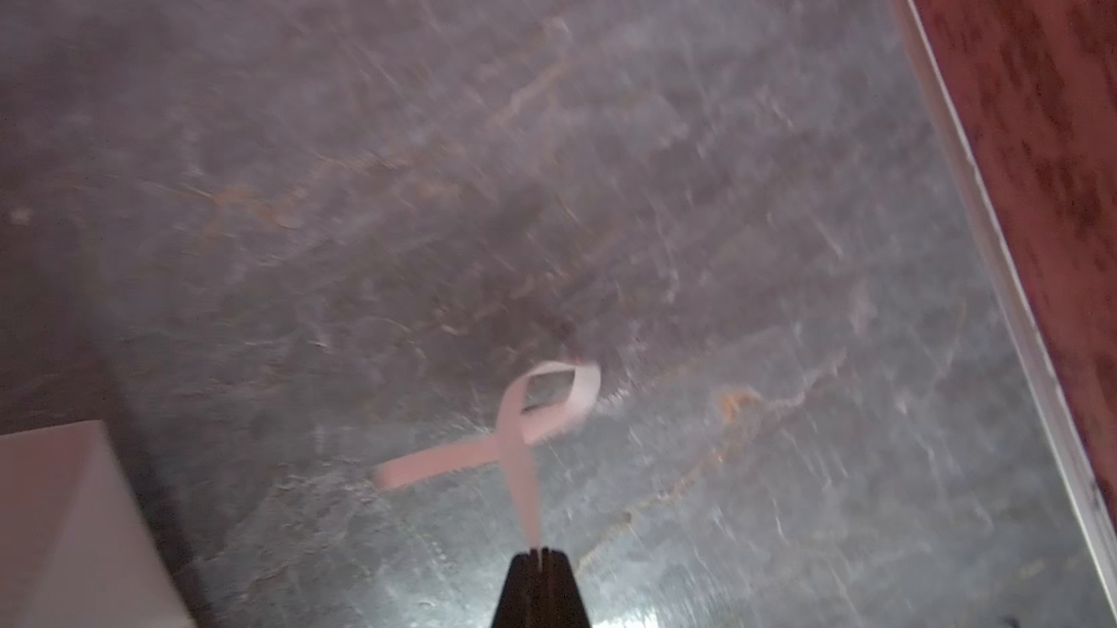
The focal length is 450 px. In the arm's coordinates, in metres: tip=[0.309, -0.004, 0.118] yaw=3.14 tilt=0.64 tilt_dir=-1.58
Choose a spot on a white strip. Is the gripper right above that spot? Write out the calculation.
White strip: at (512, 432)
Where the gripper would land: (535, 489)
Offset right in the picture ≈ -0.011 m
Offset up in the picture ≈ 0.024 m
Picture right, in the arm's axes = (cos(yaw), sin(yaw)) = (cos(3.14), sin(3.14)) = (-1.000, 0.002)
Picture up, in the arm's axes = (-sin(yaw), cos(yaw)) = (-0.002, -1.000)
Move = offset right × picture right + offset up × picture up = -0.011 × (-1.000, 0.002) + 0.024 × (-0.002, -1.000) = (0.011, -0.024) m
Goal = tip + move = (0.309, -0.004) + (0.011, -0.024) = (0.320, -0.028) m
Length of the move = √(0.011² + (-0.024)²) = 0.026 m
Lined up (within 0.02 m)? 0.026 ≥ 0.02, so no
